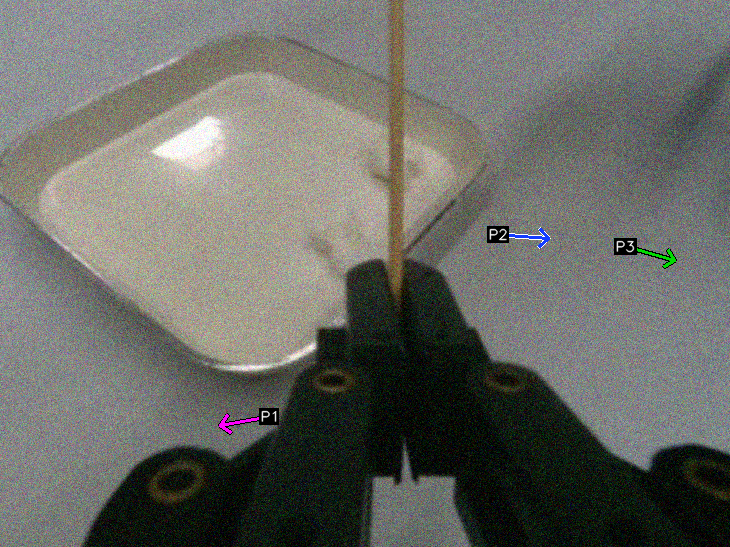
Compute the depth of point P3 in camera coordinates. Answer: 0.20 metres
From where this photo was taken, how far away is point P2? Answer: 0.20 metres
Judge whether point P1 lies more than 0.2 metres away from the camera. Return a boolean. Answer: False
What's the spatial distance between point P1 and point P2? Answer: 0.14 metres
